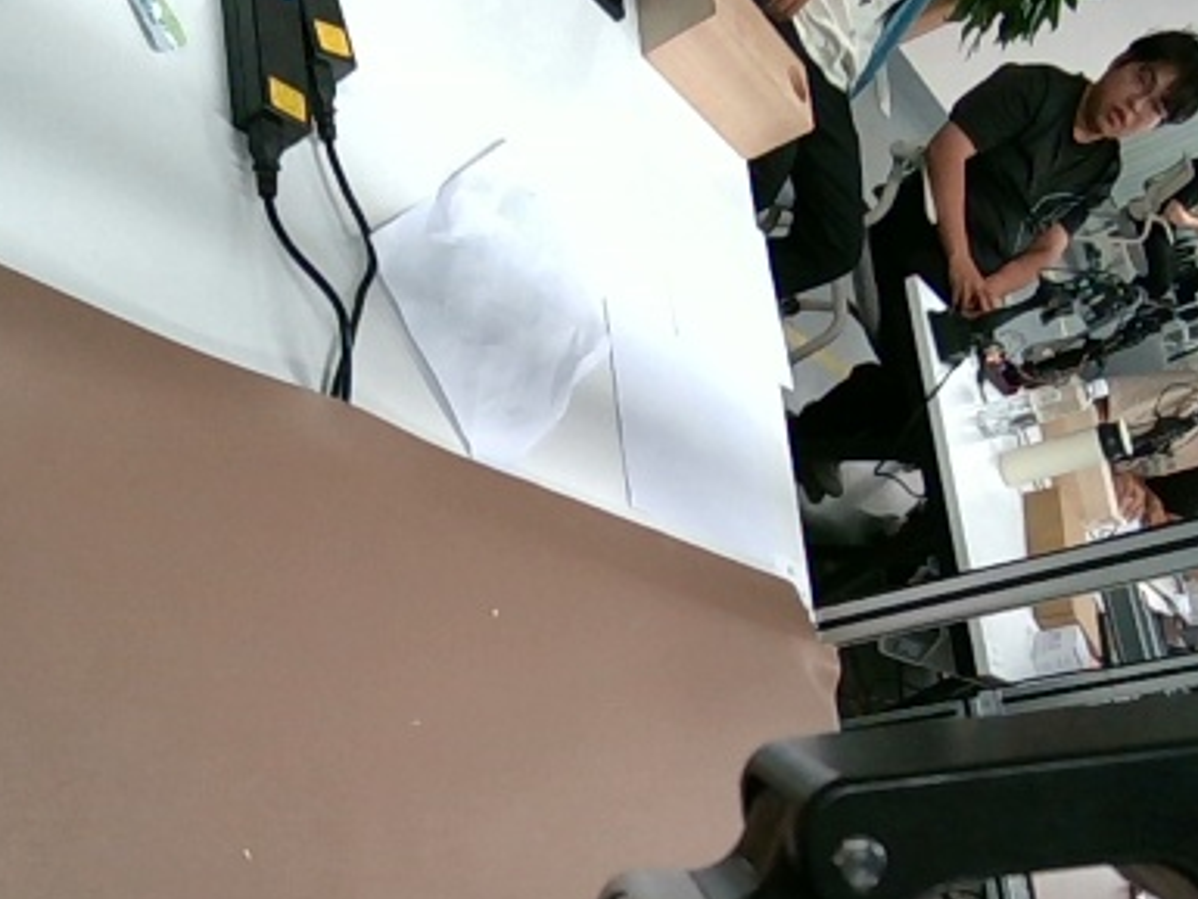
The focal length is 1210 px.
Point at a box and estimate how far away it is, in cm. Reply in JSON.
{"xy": [714, 45], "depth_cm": 131.5}
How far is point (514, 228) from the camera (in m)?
1.00
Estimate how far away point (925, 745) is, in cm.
12.8
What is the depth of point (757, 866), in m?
0.12
